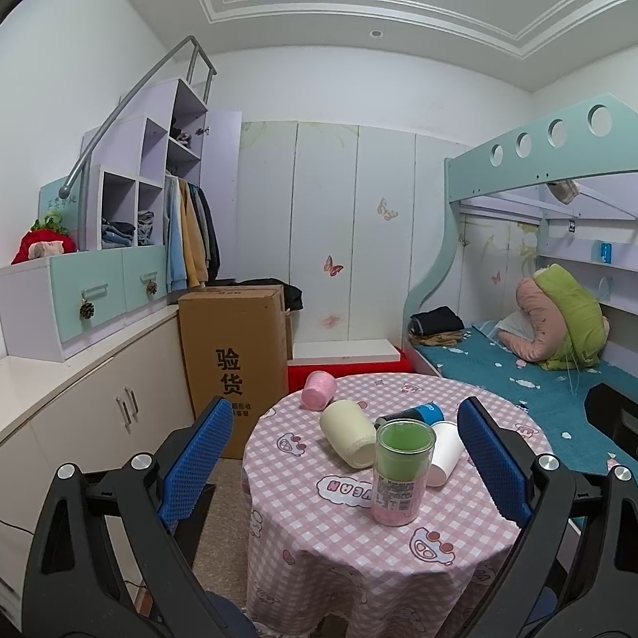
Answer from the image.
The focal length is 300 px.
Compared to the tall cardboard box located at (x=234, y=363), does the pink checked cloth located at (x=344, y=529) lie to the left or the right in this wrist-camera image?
right
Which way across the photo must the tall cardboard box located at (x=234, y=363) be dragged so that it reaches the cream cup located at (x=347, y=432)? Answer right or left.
right
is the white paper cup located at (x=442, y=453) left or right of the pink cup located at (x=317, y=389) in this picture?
right
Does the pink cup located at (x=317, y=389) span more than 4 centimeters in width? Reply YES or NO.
YES
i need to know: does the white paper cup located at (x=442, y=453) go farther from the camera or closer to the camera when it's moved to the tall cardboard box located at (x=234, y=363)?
farther
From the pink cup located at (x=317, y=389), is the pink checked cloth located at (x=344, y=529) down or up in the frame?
down
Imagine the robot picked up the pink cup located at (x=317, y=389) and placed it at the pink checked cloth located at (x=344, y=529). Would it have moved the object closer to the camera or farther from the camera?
closer
